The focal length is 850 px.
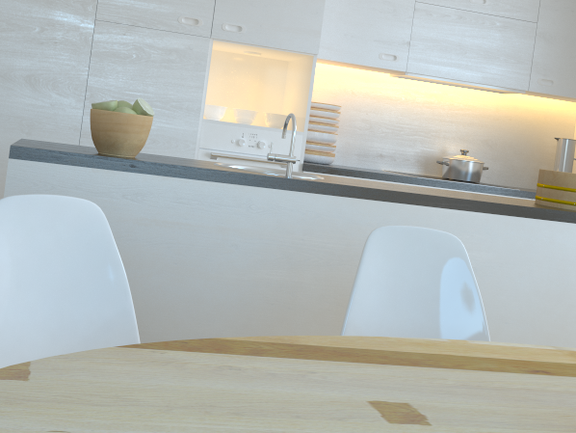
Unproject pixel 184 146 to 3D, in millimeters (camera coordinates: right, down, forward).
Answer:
(-546, -372, 4479)

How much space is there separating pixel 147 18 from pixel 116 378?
3435 millimetres

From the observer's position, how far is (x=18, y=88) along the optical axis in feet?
13.9

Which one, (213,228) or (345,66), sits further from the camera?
(345,66)

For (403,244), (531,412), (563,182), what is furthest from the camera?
(563,182)

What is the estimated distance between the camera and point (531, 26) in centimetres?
511

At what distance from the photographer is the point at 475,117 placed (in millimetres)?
5511

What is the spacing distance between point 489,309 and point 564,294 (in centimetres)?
29

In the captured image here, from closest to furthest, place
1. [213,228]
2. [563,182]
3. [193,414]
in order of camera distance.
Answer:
[193,414] → [213,228] → [563,182]

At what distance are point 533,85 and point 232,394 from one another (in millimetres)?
4399

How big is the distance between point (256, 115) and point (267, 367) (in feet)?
12.8

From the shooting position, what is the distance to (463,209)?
295 centimetres

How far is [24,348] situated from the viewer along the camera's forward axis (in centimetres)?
171

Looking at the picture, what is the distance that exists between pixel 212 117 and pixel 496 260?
2.23 m

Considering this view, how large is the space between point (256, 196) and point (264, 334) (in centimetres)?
45

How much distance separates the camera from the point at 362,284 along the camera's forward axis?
2.09 metres

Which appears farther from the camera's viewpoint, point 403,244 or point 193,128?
point 193,128

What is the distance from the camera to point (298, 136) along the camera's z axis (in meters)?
4.65

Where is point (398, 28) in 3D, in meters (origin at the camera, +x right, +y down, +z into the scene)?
(0.64, -1.09, 4.90)

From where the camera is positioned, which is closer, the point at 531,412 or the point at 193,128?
the point at 531,412

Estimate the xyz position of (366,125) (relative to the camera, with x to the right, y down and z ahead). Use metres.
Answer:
(0.49, -0.57, 5.33)

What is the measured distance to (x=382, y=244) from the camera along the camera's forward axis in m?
2.13

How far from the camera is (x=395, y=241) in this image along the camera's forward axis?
215 cm
